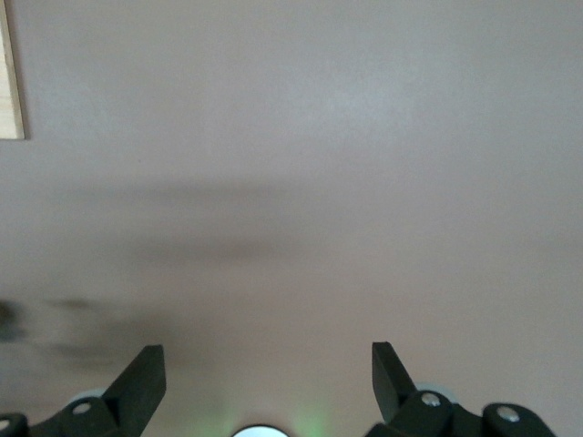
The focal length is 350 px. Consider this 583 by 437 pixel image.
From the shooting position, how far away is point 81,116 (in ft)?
1.84

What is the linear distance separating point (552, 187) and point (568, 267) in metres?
0.15

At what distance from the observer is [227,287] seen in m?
0.63

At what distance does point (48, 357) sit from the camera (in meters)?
0.66

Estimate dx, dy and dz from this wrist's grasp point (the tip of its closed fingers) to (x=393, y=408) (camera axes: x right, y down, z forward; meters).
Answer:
(0.045, 0.005, -0.044)

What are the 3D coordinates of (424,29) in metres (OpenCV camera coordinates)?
(0.199, -0.289, 0.530)

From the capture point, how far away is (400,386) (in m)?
0.12

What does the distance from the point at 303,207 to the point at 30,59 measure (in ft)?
1.59

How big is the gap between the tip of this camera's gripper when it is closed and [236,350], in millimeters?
533

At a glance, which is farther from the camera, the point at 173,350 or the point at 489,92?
the point at 173,350

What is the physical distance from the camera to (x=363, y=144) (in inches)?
22.45

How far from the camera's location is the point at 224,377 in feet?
2.19

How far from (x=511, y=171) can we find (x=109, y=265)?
0.70m

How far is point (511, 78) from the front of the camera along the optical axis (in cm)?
54.6

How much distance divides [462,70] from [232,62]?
14.03 inches

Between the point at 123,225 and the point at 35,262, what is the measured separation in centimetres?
17.6

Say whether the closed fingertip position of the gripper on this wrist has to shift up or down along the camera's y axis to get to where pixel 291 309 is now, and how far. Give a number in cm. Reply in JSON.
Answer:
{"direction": "down", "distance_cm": 10.3}

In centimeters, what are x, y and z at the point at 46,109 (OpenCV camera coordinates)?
(-39.5, -17.6, 55.7)

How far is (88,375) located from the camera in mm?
667

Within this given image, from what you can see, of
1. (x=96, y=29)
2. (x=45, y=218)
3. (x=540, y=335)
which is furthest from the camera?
(x=540, y=335)

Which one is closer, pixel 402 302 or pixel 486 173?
pixel 486 173

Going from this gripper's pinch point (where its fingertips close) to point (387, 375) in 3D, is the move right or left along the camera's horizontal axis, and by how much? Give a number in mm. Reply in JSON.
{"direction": "right", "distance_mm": 44}

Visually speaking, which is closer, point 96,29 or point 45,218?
point 96,29

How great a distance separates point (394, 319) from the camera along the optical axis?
0.64m

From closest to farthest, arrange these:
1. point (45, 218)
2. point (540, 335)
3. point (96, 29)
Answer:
point (96, 29), point (45, 218), point (540, 335)

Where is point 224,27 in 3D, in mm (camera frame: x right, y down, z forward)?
(-105, -291, 530)

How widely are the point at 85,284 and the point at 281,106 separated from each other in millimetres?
465
